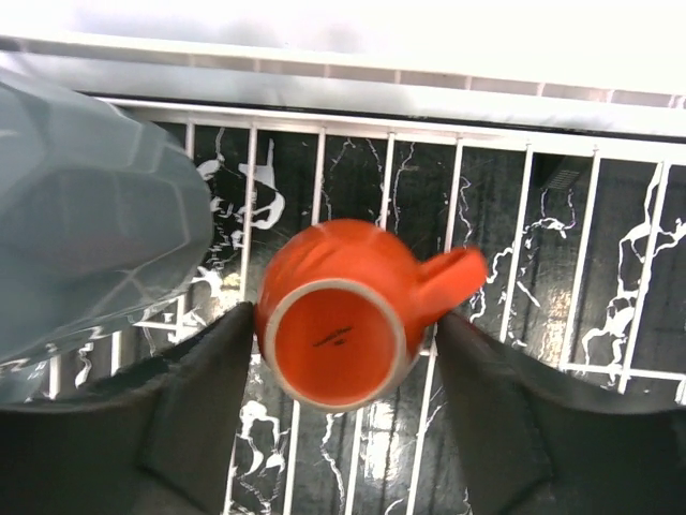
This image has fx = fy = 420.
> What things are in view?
Orange cup, white wire rack, grey faceted object, black marbled surface, gripper fingers
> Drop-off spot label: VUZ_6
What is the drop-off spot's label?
The drop-off spot's label is VUZ_6.
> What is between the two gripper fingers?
It is an orange cup with a handle, turned upside down.
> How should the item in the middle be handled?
Grip gently and avoid knocking it
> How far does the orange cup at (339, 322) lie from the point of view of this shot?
128 millimetres
